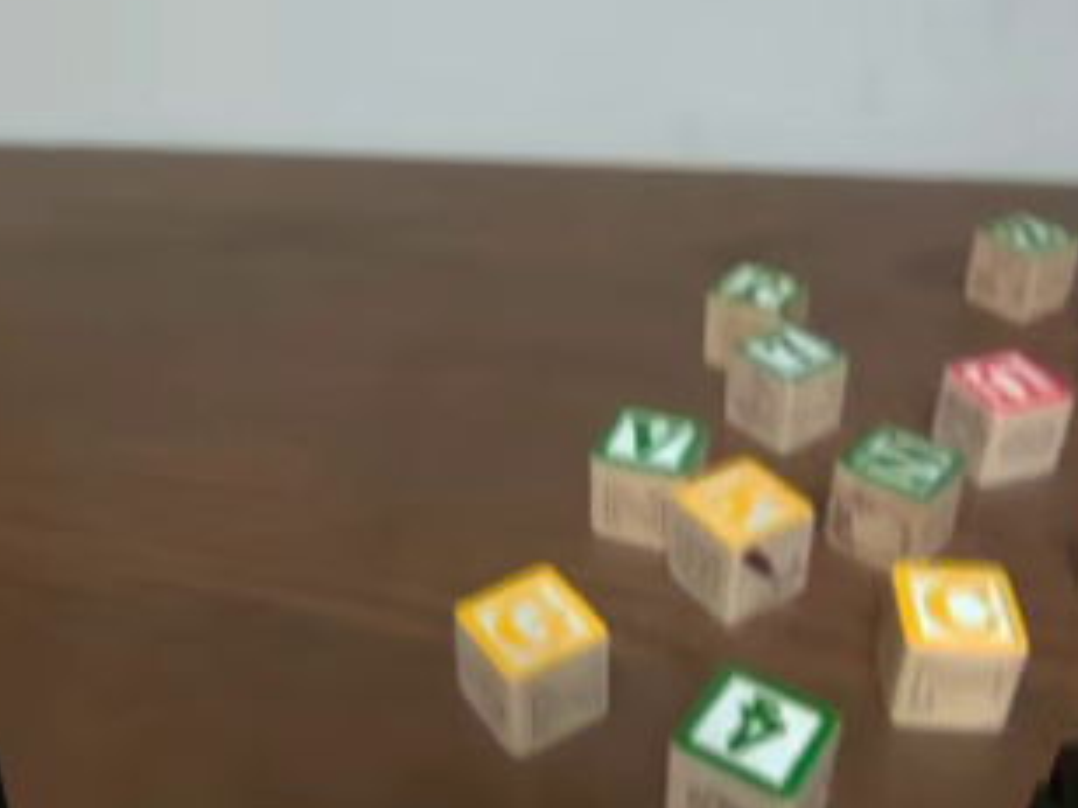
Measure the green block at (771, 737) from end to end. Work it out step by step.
Actual size ≈ 2.9 cm
Endpoints: (700, 701), (819, 761)
Size in pixels = √((819 - 700)² + (761 - 701)²) = 133 px
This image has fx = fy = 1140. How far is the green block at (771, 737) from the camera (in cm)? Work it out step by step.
Depth = focal length × actual size / size in pixels = 1140 × 2.9 / 133 = 24.9 cm
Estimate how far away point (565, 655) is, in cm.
28.0
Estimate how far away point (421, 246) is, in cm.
54.1
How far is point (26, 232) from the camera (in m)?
0.578
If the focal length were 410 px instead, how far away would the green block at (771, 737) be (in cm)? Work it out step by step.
Depth = focal length × actual size / size in pixels = 410 × 2.9 / 133 = 8.9 cm
